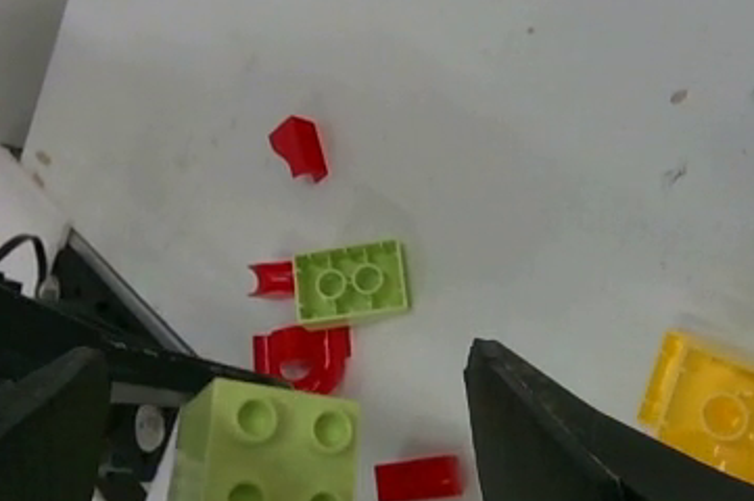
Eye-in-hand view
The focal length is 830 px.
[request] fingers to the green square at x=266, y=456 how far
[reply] Around 2.9 cm to the green square at x=266, y=456.
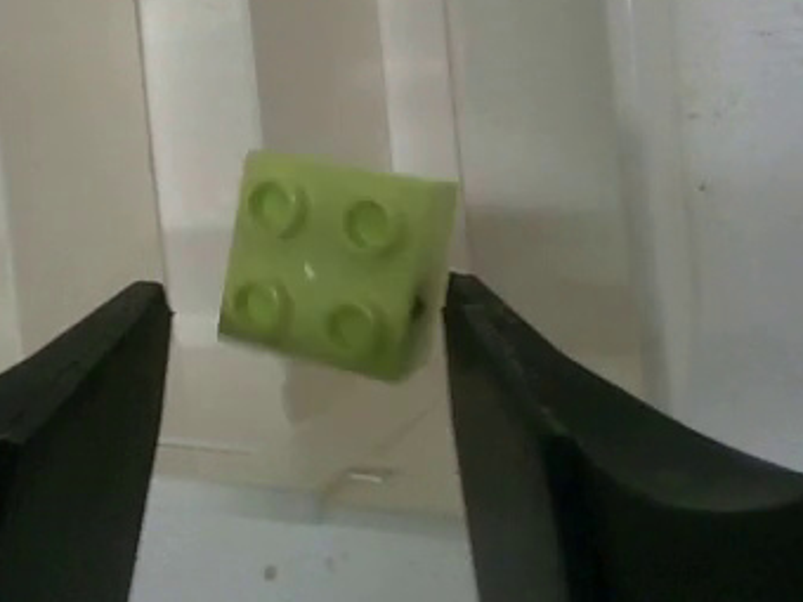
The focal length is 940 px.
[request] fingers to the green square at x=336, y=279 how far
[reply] Around 1.0 cm to the green square at x=336, y=279.
